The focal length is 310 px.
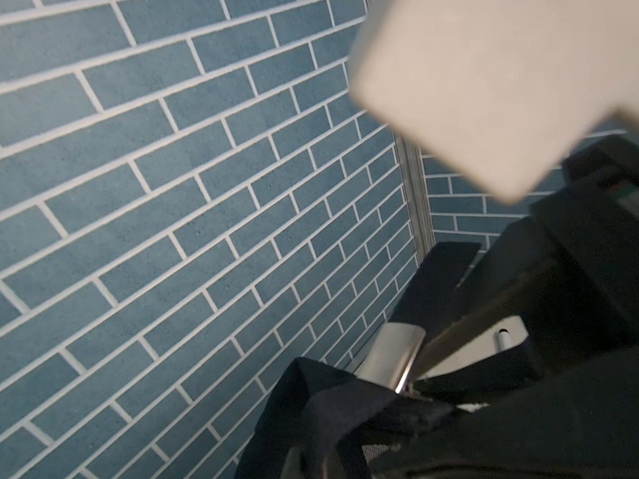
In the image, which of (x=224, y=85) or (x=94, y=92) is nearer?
(x=94, y=92)

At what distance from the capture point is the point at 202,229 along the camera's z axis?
1.345ft

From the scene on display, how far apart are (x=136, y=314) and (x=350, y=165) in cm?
41.4

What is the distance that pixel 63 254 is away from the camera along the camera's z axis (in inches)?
12.34

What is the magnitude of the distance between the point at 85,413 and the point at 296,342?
0.31 metres

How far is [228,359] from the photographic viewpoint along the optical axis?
0.45 m

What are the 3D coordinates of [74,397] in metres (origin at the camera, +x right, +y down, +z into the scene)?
(-0.272, 0.164, 0.322)

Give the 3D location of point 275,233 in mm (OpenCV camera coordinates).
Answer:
(-70, -6, 491)

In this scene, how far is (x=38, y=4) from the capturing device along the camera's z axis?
299mm

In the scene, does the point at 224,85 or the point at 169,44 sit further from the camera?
the point at 224,85

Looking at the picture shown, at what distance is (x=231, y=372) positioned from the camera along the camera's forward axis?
17.68 inches

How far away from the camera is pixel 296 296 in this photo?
53.2 centimetres

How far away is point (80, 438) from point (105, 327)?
12.3 centimetres

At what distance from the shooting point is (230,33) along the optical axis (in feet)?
1.38

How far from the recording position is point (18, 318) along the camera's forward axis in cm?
29.1

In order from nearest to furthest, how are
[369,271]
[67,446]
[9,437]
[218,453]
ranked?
[9,437], [67,446], [218,453], [369,271]

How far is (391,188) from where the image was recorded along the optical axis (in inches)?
26.97

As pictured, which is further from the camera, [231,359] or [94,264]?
[231,359]

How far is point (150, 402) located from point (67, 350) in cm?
11.5

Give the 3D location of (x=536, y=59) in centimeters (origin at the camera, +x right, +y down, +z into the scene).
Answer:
(3.3, -2.5, 5.2)

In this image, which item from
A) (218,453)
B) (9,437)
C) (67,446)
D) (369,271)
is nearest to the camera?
(9,437)

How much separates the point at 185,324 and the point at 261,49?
36.3 cm

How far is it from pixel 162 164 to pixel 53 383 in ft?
0.83
